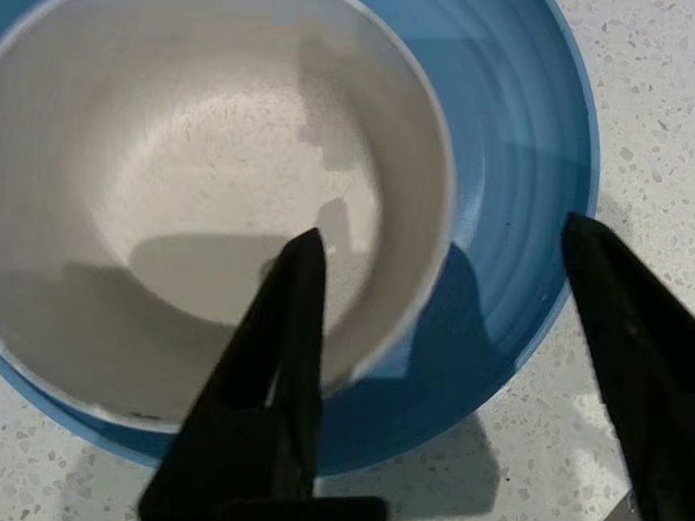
What's the z-distance of point (114, 250) from the camera (mm)? A rough figure will do.
Answer: 186mm.
Distance, point (516, 312) to point (118, 86) (mm)? A rough figure will do.
Answer: 149mm.
How far from the camera would you say the pale blue plate near (523, 135) is (mm)? A rough figure will do.
Answer: 180mm.
At which pixel can you see the cream-white bowl, and how far away, in mm?
Answer: (165, 175), 193mm
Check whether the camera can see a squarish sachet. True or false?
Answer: False.
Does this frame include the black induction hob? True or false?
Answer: False.
